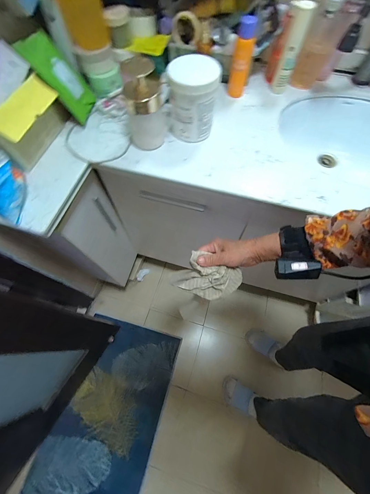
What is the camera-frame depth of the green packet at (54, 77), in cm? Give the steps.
Edge pixels: (20, 39), (88, 117)
Actual span across the view ≈ 24.6 cm
Span in pixels = √((88 - 20)² + (117 - 39)²) = 103 px
Focal length ≈ 220 px
Depth = focal length × actual span / span in pixels = 220 × 24.6 / 103 = 52.5 cm
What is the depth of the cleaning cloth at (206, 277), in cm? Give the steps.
Edge pixels: (189, 259), (241, 284)
Actual span across the view ≈ 11.5 cm
Span in pixels = √((241 - 189)² + (284 - 259)²) = 58 px
Depth = focal length × actual span / span in pixels = 220 × 11.5 / 58 = 43.6 cm
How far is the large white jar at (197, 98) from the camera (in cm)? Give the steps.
Edge pixels: (193, 53), (193, 143)
Actual span across the view ≈ 20.6 cm
Span in pixels = 143 - 53 = 90 px
Depth = focal length × actual span / span in pixels = 220 × 20.6 / 90 = 50.4 cm
